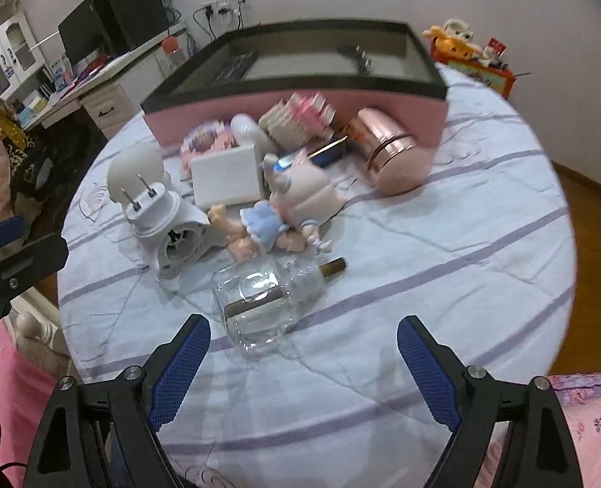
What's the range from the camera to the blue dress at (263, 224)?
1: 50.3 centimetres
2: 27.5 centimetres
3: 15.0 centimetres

3

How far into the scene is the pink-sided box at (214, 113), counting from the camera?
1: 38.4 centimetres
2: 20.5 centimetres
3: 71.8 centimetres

2

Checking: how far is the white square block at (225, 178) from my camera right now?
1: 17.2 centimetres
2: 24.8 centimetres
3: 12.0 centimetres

1

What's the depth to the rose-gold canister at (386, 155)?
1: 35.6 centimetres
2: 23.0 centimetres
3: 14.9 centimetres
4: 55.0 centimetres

3

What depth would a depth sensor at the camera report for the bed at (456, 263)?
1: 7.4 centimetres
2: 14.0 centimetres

2

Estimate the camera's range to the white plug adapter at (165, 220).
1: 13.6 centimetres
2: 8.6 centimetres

1

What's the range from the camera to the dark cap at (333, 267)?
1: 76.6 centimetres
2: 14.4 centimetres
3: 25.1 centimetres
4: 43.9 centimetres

2

